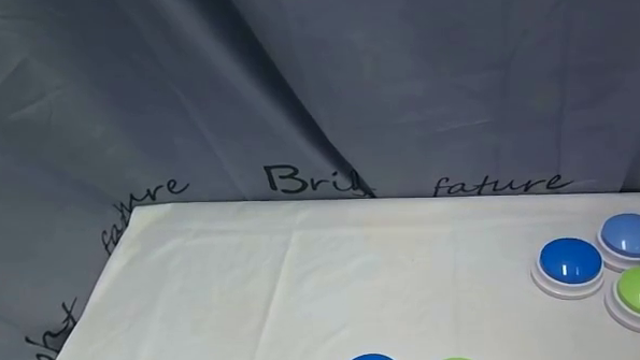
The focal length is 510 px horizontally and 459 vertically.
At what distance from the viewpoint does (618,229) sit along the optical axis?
579 mm

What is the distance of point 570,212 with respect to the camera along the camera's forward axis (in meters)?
0.651

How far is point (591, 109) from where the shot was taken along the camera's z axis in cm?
58.7

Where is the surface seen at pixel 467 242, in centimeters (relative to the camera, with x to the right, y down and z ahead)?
(19.1, 8.7, 63.8)

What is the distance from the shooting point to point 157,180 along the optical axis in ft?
2.621

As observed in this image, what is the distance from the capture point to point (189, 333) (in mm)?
624

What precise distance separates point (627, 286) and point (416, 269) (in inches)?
9.91

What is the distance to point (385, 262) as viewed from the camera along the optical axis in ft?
2.119

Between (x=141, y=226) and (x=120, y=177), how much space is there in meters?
0.080

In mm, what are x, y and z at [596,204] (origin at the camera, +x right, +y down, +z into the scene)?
(378, 32, 653)

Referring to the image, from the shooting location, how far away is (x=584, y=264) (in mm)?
551

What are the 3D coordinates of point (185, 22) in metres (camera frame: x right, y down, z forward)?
(-0.125, -0.166, 0.571)

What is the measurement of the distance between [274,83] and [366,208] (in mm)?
235

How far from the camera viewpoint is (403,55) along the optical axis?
552 mm

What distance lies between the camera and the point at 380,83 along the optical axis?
581mm
